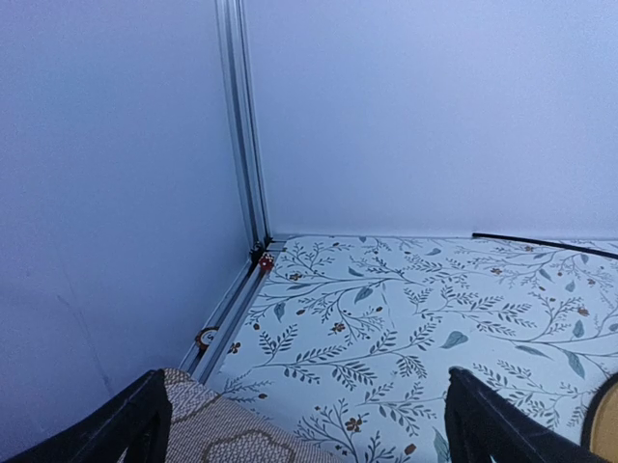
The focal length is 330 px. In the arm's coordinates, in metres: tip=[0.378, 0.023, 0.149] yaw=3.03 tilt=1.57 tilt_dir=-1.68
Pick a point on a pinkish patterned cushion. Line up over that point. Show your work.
Pinkish patterned cushion: at (227, 434)
Going straight down, the gripper lands: below the picture
Error right in the picture: about -0.044 m
Error up in the picture: about 0.018 m
Picture right, in the arm's axes = (cos(yaw), sin(yaw)) = (cos(3.03), sin(3.03)) = (-0.994, 0.111)
Picture up, in the arm's axes = (-sin(yaw), cos(yaw)) = (-0.111, -0.994)
Move = error right * picture right + error up * picture up = -0.044 * (-0.994, 0.111) + 0.018 * (-0.111, -0.994) = (0.042, -0.023) m
Target = tip + move = (0.378, 0.023) + (0.042, -0.023) = (0.420, 0.000) m
Length of the move = sqrt(0.042^2 + (-0.023)^2) = 0.048 m
Already lined up (within 0.02 m)? 0.048 >= 0.02, so no
